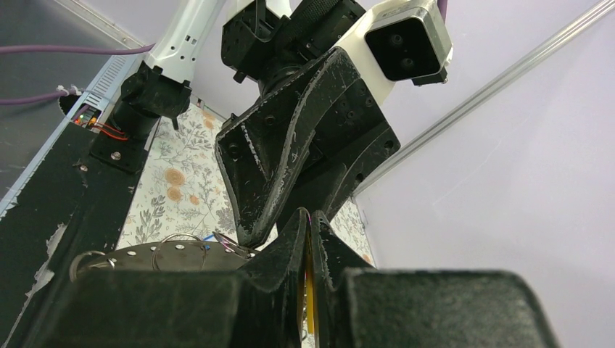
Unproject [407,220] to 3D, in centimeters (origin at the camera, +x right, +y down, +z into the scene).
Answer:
(30.4, 13.3, 98.5)

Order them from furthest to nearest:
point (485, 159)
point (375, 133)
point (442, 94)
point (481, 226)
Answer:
1. point (442, 94)
2. point (485, 159)
3. point (481, 226)
4. point (375, 133)

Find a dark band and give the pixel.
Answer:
[145,253]

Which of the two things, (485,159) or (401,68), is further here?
(485,159)

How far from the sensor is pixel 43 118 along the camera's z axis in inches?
17.95

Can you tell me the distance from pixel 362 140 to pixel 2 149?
0.46 metres

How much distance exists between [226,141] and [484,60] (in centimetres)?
95.1

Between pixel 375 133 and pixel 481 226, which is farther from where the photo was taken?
pixel 481 226

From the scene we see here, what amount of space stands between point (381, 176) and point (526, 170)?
0.46 meters

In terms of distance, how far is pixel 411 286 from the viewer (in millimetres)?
33

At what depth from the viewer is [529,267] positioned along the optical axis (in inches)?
27.29

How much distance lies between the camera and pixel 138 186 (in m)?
0.51

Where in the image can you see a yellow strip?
(308, 291)

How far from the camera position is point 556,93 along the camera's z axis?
2.667 ft

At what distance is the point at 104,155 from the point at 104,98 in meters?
0.14

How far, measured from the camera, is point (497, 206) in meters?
0.80

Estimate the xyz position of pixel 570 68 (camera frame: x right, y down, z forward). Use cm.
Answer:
(68.3, -28.7, 81.5)

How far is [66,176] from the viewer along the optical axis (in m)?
0.43

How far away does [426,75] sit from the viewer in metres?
0.20
